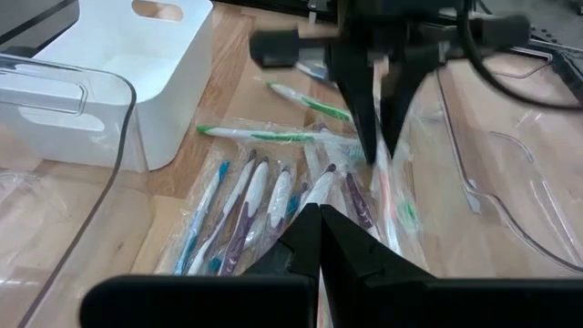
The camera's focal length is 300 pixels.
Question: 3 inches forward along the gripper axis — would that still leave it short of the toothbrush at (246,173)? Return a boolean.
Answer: True

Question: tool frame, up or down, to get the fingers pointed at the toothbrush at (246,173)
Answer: Down

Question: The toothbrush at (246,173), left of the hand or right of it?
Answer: Left

